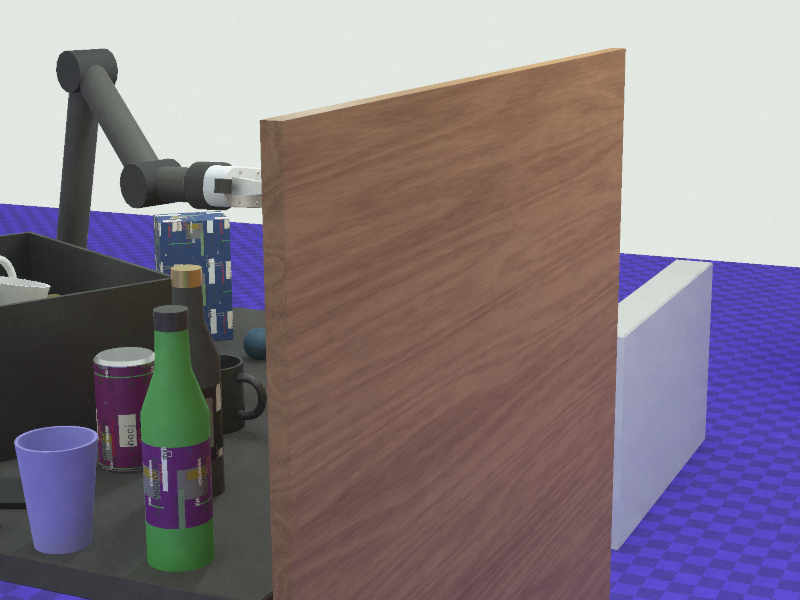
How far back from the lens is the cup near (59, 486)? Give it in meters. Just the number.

1.30

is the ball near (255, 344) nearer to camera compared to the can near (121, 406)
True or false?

False

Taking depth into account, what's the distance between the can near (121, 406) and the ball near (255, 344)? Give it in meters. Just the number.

0.44

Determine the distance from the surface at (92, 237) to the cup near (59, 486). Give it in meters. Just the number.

5.31

